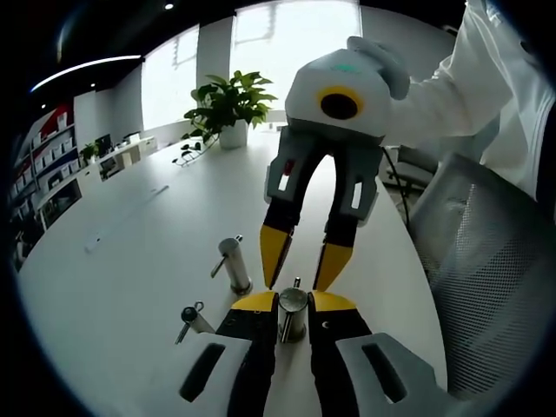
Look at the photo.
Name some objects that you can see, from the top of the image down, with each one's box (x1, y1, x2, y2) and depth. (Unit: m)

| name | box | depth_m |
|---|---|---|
| green potted plant | [182, 70, 276, 149] | 0.632 |
| white cabinet | [139, 136, 157, 158] | 2.230 |

